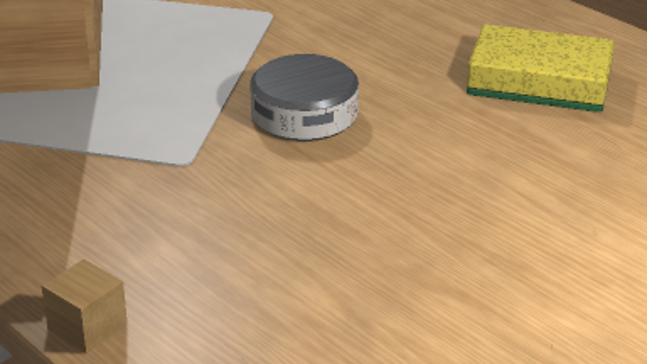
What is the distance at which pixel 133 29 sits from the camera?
3.854 ft

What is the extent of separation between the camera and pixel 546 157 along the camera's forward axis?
1012 mm

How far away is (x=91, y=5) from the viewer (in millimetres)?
1059

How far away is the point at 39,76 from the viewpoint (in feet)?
3.532

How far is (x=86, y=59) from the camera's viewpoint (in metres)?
1.073

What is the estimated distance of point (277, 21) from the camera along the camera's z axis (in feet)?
3.917

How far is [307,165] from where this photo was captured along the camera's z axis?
3.278 ft

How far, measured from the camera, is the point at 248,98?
108.1 cm

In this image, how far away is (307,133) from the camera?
1019mm
